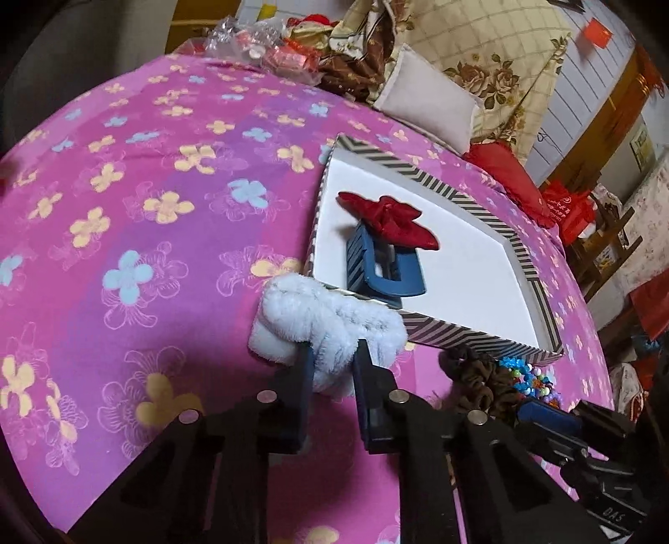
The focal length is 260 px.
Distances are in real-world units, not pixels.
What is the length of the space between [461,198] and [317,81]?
61.4cm

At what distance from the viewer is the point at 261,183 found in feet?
0.734

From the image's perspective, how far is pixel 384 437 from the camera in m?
0.065

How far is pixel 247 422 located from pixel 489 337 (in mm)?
181

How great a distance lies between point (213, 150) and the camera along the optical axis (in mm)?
230

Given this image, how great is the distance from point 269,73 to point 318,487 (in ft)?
2.685

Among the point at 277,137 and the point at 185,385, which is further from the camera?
the point at 277,137

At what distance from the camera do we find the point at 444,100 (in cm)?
72.7

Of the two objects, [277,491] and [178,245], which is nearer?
[277,491]

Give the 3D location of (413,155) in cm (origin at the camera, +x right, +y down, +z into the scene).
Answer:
(14.9, -24.0, 43.2)

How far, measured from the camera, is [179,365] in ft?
0.384

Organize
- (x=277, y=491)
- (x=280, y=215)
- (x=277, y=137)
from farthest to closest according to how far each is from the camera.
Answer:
(x=277, y=137) > (x=280, y=215) > (x=277, y=491)

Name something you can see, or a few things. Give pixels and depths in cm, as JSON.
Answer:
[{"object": "fluffy pale-blue scrunchie", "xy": [330, 320], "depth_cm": 11.5}, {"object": "red satin bow", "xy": [389, 219], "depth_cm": 18.3}, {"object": "pink flower-printed bedspread", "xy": [138, 175], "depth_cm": 17.3}]

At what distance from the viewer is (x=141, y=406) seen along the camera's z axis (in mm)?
95

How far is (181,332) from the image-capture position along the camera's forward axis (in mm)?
127

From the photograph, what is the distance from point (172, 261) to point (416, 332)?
17.3cm

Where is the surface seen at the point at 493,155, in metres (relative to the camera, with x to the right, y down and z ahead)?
(0.582, -0.462, 0.734)

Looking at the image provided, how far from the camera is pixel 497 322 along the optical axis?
0.817 feet
